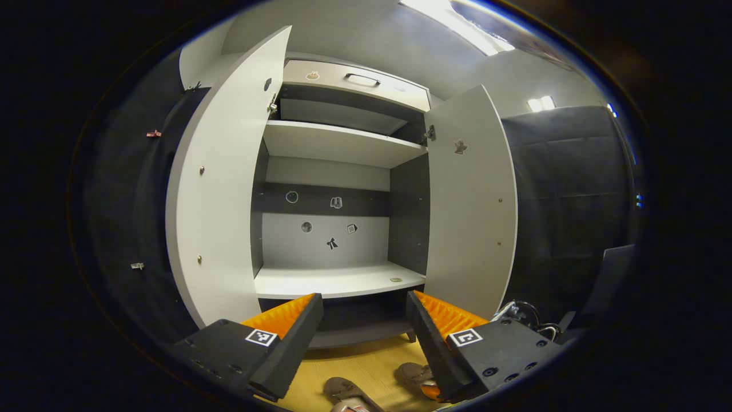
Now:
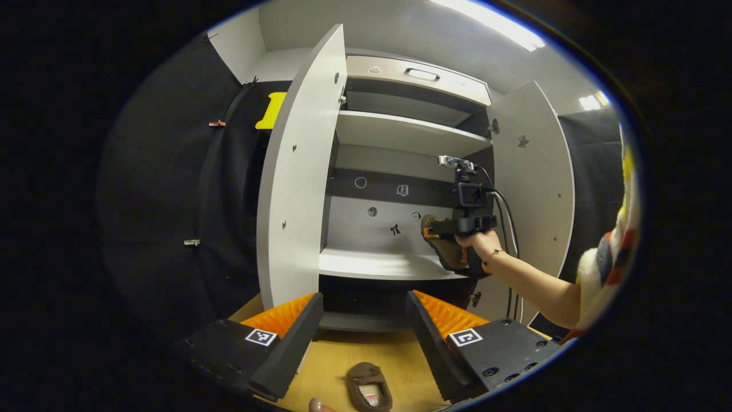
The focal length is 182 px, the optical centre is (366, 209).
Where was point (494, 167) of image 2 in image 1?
[429, 174]
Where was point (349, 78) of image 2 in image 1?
[284, 84]
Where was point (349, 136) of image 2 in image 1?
[279, 148]
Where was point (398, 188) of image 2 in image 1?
[332, 201]
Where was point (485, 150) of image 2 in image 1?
[420, 158]
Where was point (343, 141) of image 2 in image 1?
[274, 153]
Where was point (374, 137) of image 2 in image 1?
[305, 147]
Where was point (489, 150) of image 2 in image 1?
[424, 158]
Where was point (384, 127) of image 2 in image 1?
[315, 137]
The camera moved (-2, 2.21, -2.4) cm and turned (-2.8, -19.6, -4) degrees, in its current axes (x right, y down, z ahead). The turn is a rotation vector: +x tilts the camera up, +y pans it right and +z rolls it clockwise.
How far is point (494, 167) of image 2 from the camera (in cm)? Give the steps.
In image 1: (429, 174)
Lens distortion: too large to triangulate
Estimated depth ~ 46.8 cm
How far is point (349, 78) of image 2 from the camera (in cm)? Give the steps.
In image 1: (284, 84)
Lens distortion: too large to triangulate
Estimated depth ~ 45.9 cm
